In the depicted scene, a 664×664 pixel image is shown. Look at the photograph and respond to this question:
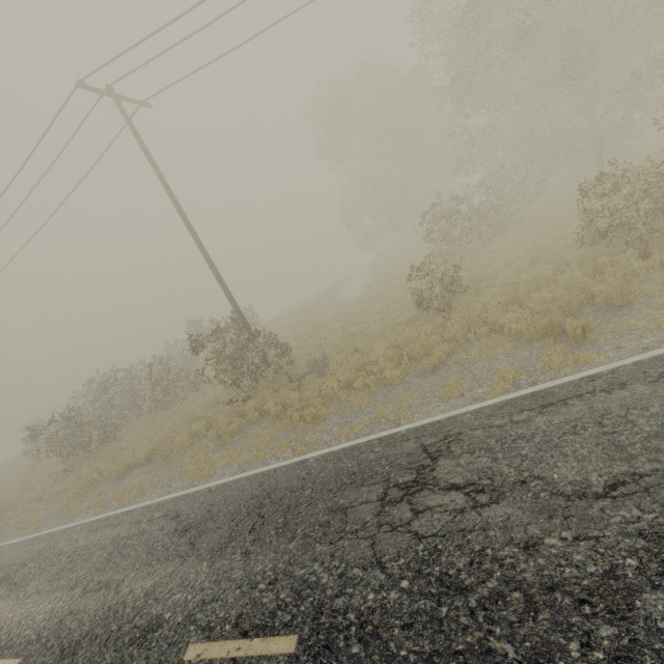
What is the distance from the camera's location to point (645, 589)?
114 inches

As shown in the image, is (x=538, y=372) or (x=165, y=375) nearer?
(x=538, y=372)

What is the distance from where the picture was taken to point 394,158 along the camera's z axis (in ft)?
90.9

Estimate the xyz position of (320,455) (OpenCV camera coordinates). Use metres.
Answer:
(-0.26, 2.73, 7.30)

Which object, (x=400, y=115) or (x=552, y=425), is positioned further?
(x=400, y=115)

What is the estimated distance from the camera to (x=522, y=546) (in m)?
3.67

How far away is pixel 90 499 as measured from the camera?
12.1 m

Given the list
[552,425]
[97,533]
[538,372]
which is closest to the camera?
[552,425]

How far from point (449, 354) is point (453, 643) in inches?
261

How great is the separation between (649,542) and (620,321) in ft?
16.4

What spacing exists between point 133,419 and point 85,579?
47.0 ft

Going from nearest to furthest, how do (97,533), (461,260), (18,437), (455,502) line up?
(455,502)
(97,533)
(461,260)
(18,437)

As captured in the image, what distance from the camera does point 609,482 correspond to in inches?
151

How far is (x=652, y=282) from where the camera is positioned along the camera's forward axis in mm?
7500

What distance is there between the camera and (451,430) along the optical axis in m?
6.00

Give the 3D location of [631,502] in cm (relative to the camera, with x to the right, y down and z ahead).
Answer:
(320, 182, 354)

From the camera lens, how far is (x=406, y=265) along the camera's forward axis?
22156mm

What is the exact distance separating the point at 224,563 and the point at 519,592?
14.9 feet

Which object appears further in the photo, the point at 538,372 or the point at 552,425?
the point at 538,372

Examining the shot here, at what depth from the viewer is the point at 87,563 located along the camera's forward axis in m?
7.73

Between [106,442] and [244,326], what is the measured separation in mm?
10877

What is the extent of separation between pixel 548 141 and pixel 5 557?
29583 mm

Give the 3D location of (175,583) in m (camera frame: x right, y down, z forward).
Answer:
(-2.69, 4.34, 5.73)
